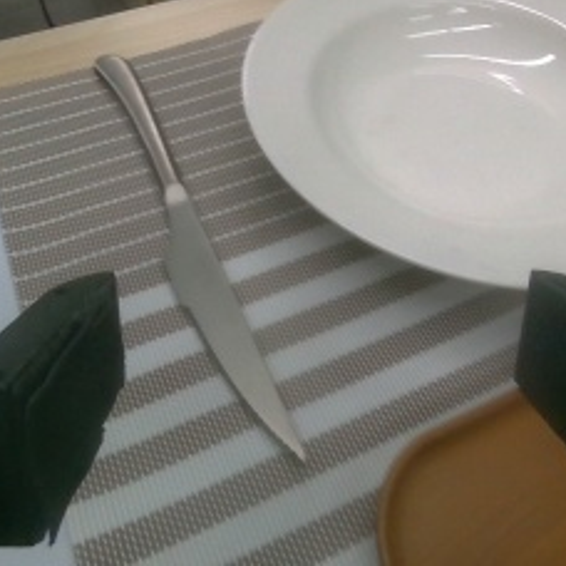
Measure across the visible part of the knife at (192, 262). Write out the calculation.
Physical size ≈ 2.0 cm
Edges: (168, 274), (214, 253)
Size in pixels = √((214 − 168)² + (274 − 253)²) = 51 px
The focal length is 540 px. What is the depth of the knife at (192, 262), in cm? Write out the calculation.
Depth = focal length × physical size ÷ size in pixels = 540 × 2.0 ÷ 51 = 21.2 cm
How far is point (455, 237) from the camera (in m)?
0.193
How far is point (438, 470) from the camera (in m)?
0.170
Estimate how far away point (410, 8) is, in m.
0.275
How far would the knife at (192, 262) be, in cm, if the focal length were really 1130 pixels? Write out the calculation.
Depth = focal length × physical size ÷ size in pixels = 1130 × 2.0 ÷ 51 = 44.3 cm
